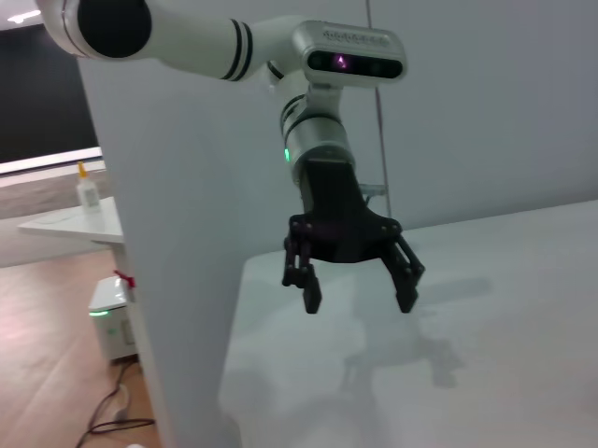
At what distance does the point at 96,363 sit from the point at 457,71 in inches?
71.08

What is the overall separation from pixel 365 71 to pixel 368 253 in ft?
0.523

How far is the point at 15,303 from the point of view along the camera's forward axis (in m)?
2.779

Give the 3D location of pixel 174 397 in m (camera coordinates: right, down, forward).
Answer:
(-0.201, 0.264, 0.874)

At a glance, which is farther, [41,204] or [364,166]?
[41,204]

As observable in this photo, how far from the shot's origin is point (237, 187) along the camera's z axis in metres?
0.772

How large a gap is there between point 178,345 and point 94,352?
1.530m

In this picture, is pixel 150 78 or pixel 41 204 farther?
pixel 41 204

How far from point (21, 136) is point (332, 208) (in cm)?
480.7

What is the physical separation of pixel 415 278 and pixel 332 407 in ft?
0.377

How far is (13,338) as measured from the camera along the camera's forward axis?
2410mm

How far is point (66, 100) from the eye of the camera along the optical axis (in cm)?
453.0

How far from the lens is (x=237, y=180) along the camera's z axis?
0.769 meters

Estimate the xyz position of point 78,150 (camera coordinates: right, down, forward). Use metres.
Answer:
(-1.859, -0.612, 4.662)

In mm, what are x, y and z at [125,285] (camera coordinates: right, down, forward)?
(-389, 130, 1232)

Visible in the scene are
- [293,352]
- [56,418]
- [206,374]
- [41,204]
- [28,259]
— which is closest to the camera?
[293,352]

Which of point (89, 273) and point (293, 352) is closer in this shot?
point (293, 352)

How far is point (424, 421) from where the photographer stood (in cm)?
39.8

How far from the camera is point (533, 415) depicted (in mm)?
391

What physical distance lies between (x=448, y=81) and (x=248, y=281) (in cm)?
38.3

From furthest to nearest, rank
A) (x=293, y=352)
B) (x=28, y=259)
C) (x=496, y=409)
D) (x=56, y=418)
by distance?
(x=28, y=259) > (x=56, y=418) > (x=293, y=352) > (x=496, y=409)

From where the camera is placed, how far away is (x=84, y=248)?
355.6 centimetres

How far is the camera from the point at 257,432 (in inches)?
15.90
